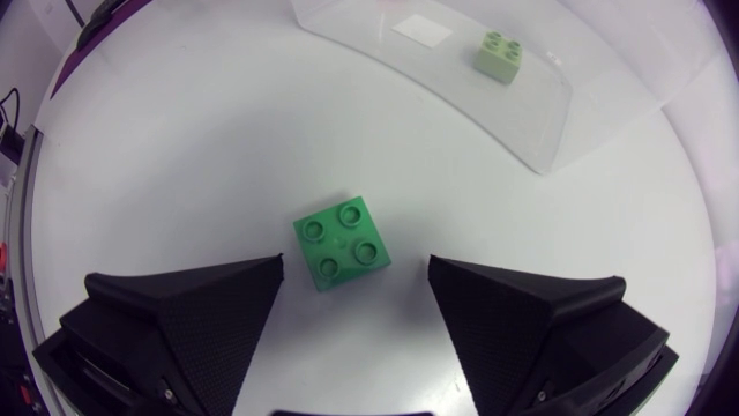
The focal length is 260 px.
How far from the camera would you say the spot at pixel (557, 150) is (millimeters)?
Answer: 144 millimeters
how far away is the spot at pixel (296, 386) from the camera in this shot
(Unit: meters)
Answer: 0.097 meters
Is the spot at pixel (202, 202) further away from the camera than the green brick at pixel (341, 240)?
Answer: yes
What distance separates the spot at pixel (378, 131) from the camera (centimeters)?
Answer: 14.6 centimeters
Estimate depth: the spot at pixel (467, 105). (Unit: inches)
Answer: 6.1 inches
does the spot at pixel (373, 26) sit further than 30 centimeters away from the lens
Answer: no
